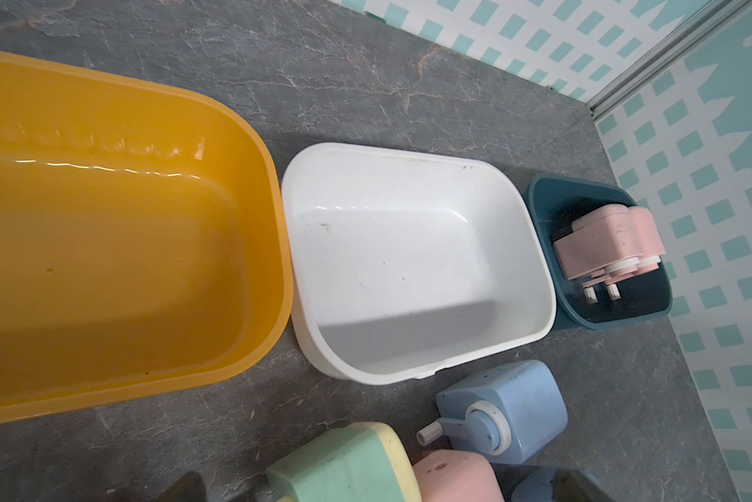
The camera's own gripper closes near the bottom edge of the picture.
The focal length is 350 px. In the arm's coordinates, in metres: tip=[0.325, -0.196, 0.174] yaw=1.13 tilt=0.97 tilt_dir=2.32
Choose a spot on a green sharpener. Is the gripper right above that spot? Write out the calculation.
Green sharpener: pixel (346, 492)
Spot straight below the gripper: (286, 477)
Error right in the picture ≈ 0.028 m
Error up in the picture ≈ -0.006 m
Picture right, in the arm's axes = (cos(yaw), sin(yaw)) = (cos(1.13), sin(1.13)) = (0.427, 0.904)
Picture up, in the arm's axes = (-sin(yaw), cos(yaw)) = (-0.904, 0.427)
Move = error right · picture right + error up · picture up = 0.028 · (0.427, 0.904) + (-0.006) · (-0.904, 0.427) = (0.017, 0.023) m
New position = tip + move = (0.325, -0.196) + (0.017, 0.023) = (0.342, -0.173) m
Length of the move = √(0.017² + 0.023²) = 0.029 m
Lined up (within 0.02 m)? 0.029 ≥ 0.02, so no
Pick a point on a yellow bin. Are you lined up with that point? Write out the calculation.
Yellow bin: pixel (271, 200)
Spot straight below the gripper: (286, 477)
Error right in the picture ≈ -0.025 m
Error up in the picture ≈ 0.144 m
Picture right, in the arm's axes = (cos(yaw), sin(yaw)) = (cos(1.13), sin(1.13)) = (0.427, 0.904)
Picture up, in the arm's axes = (-sin(yaw), cos(yaw)) = (-0.904, 0.427)
Move = error right · picture right + error up · picture up = -0.025 · (0.427, 0.904) + 0.144 · (-0.904, 0.427) = (-0.141, 0.039) m
New position = tip + move = (0.325, -0.196) + (-0.141, 0.039) = (0.184, -0.157) m
Length of the move = √((-0.141)² + 0.039²) = 0.146 m
Lined up (within 0.02 m)? 0.146 ≥ 0.02, so no
